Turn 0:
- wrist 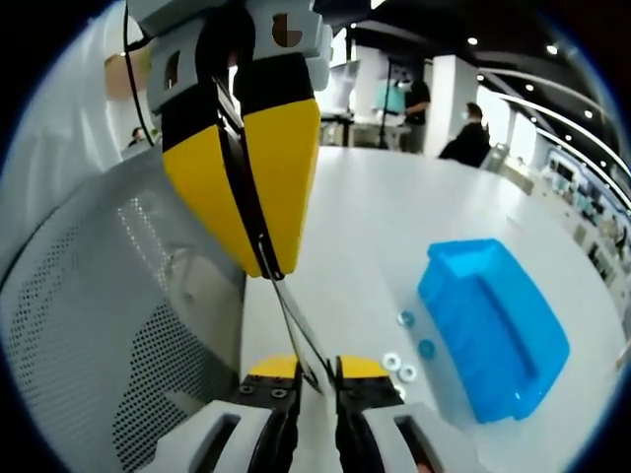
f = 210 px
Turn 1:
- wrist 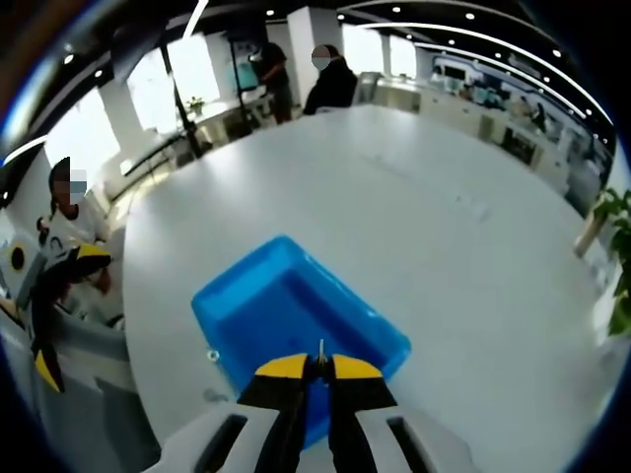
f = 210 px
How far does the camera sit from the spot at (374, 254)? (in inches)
10.3 inches
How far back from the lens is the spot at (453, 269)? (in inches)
9.2 inches
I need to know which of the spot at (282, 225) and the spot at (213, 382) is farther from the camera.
the spot at (282, 225)
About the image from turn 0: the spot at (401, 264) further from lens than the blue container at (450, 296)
yes
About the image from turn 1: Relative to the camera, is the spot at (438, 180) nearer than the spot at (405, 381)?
no
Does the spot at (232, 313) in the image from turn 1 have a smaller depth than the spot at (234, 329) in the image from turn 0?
no
